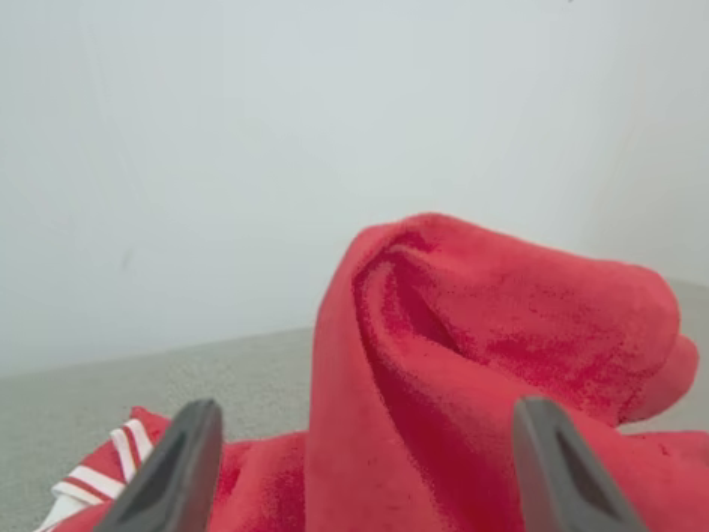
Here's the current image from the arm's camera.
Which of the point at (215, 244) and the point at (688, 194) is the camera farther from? The point at (688, 194)
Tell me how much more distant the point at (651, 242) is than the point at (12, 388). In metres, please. 0.480 m
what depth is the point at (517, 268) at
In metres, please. 0.179 m
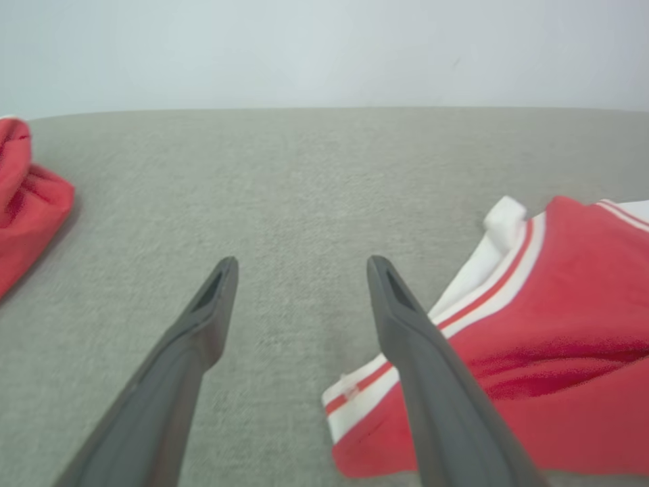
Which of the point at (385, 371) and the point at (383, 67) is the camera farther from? The point at (383, 67)
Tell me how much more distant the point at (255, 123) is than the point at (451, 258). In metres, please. 0.112 m
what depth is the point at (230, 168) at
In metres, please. 0.250 m
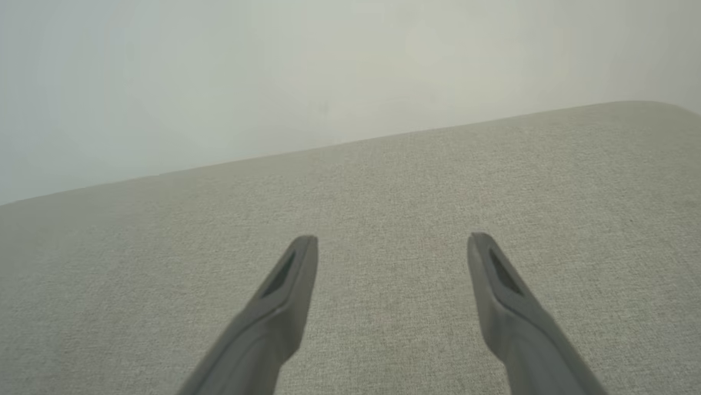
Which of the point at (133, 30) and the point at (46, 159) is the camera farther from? The point at (46, 159)
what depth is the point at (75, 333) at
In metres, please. 0.292 m
